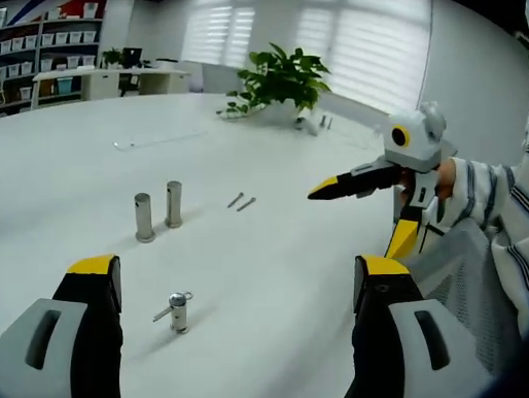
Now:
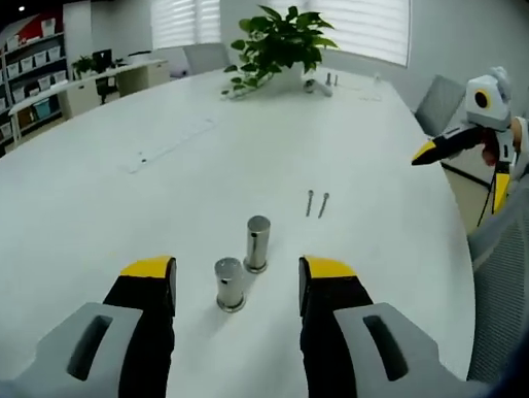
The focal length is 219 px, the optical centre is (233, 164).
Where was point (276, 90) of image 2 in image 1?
[266, 120]
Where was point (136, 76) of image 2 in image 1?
[158, 81]
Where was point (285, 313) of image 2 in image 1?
[175, 256]
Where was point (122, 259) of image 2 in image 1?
[91, 196]
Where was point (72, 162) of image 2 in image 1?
[80, 132]
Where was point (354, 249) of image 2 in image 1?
[254, 238]
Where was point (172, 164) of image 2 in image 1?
[151, 152]
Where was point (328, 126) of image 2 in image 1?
[294, 156]
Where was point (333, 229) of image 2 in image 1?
[244, 221]
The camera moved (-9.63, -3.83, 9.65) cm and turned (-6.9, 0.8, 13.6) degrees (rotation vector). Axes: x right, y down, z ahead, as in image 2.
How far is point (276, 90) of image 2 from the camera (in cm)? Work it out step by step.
Match in image 1: (266, 120)
Lens distortion: small
Without the rotation = (266, 120) rotated by (6.9, -0.8, -13.6) degrees = (249, 86)
Parallax in x = 249 - 276 = -27 px
Pixels from centre = 249 - 233 = 16 px
Depth = (focal length × move right - pixels from centre × move ahead) / parallax = (219 × (-9.63) - 16 × 9.65) / (-27) = (-2108.97 - 154.4) / (-27) = -2263.37 / (-27) = 83.8 cm
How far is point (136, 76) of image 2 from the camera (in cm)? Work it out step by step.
Match in image 1: (158, 81)
Lens distortion: too large to triangulate
Estimated depth ≈ 284.8 cm
